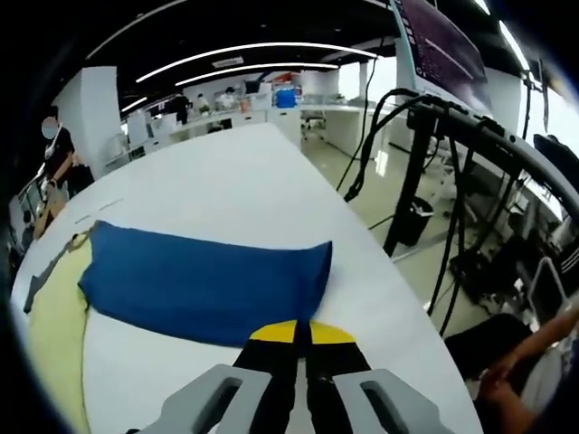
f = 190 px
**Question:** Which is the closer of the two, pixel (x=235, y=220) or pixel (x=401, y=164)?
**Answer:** pixel (x=235, y=220)

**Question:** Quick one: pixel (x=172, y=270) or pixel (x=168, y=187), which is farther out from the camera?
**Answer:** pixel (x=168, y=187)

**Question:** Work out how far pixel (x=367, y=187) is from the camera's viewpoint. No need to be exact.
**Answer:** 1.95m

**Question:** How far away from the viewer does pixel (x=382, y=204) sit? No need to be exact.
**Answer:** 1.69m

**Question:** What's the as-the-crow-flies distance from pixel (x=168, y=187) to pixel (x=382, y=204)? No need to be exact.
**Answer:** 1.74m

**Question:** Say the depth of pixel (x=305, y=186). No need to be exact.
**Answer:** 0.28m

